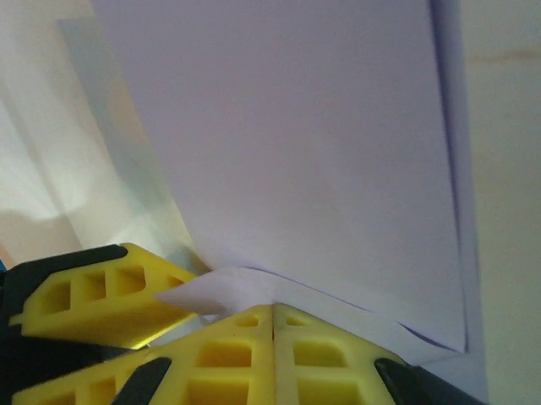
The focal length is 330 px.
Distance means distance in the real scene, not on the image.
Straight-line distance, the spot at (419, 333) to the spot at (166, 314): 3.6 inches.
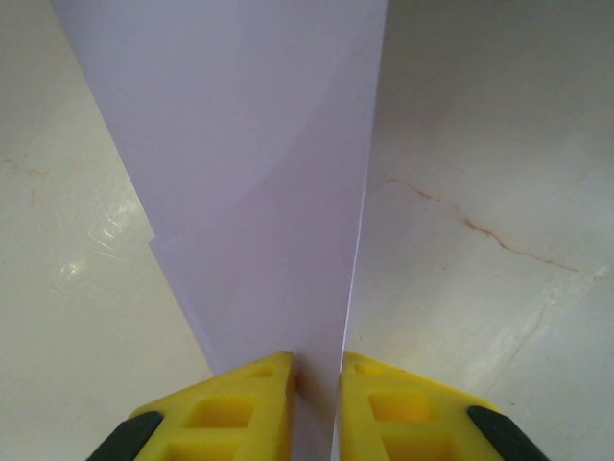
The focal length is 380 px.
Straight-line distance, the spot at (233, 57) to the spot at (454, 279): 3.6 inches.
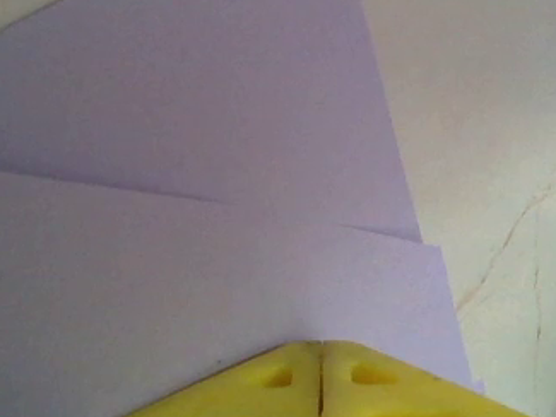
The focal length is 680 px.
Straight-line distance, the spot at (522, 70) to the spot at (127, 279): 3.5 inches.
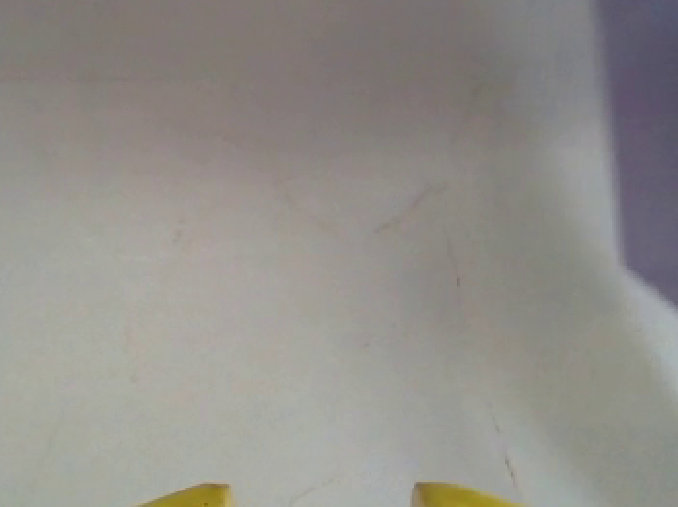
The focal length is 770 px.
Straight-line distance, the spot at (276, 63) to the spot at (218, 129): 1.3 inches.
